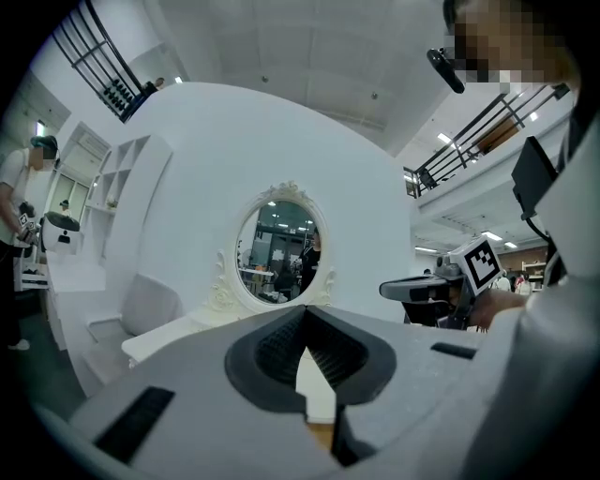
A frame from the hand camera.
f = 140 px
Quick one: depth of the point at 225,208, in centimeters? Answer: About 76.7 cm
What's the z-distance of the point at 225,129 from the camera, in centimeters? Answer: About 89.0 cm
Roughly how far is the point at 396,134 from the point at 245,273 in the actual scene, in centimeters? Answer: About 587.5 cm
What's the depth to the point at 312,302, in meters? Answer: About 0.670 m
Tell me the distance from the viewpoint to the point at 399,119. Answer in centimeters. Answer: About 320.8 cm
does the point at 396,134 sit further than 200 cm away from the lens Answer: Yes
